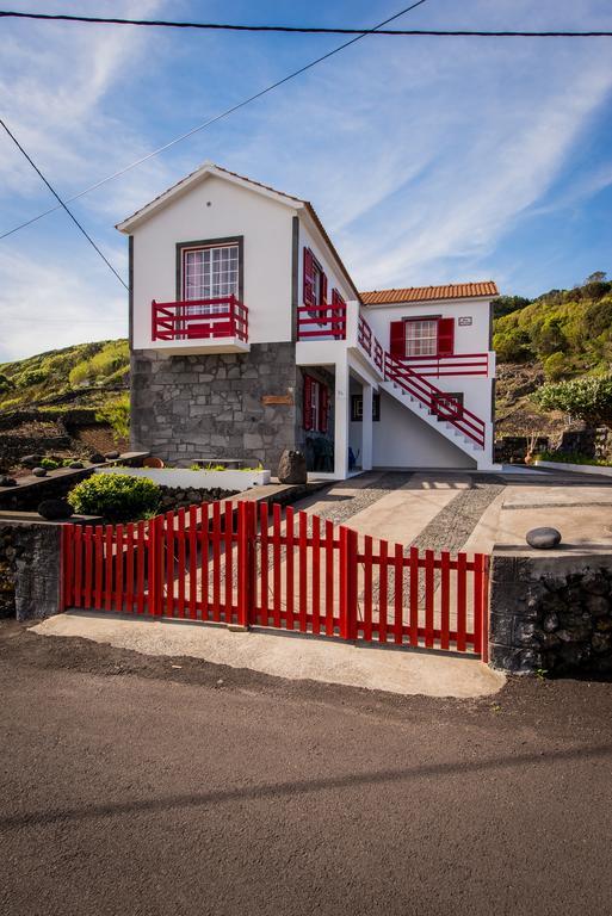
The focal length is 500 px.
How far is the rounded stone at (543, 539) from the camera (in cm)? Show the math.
Edge pixels: (525, 538), (561, 538)
True size: about 30.2 cm
Size in pixels = 561 - 525 = 36 px
Distance from the camera = focal length * true size / size in pixels = 500 * 30.2 / 36 = 419.4 cm
